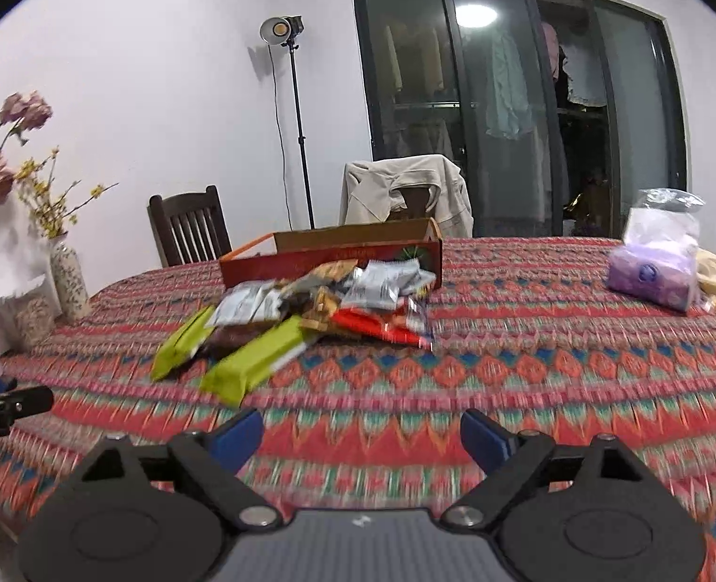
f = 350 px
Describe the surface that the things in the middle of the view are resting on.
They are resting on a table covered with a patterned, mostly red cloth.
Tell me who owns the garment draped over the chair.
I can't tell who owns it from the photo.
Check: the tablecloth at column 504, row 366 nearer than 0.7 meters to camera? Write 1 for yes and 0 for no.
1
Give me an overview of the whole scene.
A pile of packaged items sits in front of an open box on a table with a patterned cloth, with a vase of flowers to the left and a plastic-wrapped purple package to the right. Behind the table are chairs, a lamp on a tall stand, a white wall and large dark-framed glass doors. The gripper's two dark fingers are visible at the bottom.
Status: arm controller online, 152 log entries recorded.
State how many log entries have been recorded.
The status message says 152 log entries have been recorded.
